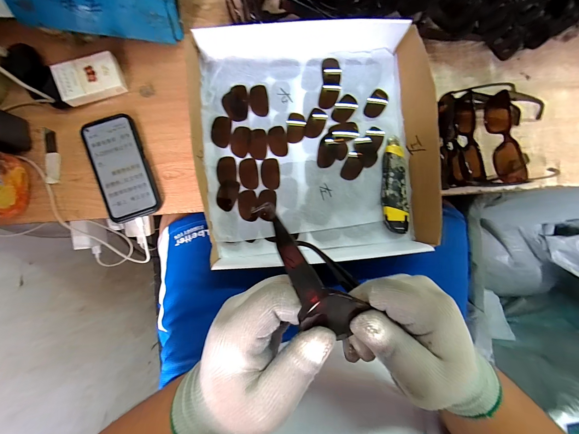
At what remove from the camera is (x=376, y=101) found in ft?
1.380

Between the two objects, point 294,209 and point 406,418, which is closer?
point 406,418

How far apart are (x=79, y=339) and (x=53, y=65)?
60.2cm

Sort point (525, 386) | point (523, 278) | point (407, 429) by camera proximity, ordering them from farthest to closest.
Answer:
point (523, 278) → point (525, 386) → point (407, 429)

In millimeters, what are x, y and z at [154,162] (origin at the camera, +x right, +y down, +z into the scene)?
(-225, -90, 416)

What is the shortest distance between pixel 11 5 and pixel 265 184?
1.261 ft

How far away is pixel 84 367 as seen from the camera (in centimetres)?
62.1

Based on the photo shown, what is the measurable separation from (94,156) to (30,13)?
184 millimetres

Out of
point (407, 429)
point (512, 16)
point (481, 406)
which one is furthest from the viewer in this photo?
point (512, 16)

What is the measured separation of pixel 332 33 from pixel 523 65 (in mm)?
357

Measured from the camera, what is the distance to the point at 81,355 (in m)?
0.615

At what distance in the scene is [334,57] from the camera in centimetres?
41.3

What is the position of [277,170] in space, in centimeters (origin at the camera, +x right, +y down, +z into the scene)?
(-2.0, -7.7, 41.2)

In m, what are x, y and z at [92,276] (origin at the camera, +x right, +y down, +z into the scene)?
(-0.531, 0.160, 0.674)

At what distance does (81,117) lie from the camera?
1.337 feet

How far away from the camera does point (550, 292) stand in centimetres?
83.5

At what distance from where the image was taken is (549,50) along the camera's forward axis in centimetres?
45.2

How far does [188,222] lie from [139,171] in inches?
4.35

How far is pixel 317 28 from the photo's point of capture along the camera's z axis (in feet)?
1.345

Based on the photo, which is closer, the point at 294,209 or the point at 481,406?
the point at 481,406

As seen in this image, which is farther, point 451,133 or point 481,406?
point 451,133

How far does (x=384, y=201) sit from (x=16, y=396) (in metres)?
0.751

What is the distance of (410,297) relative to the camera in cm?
16.5
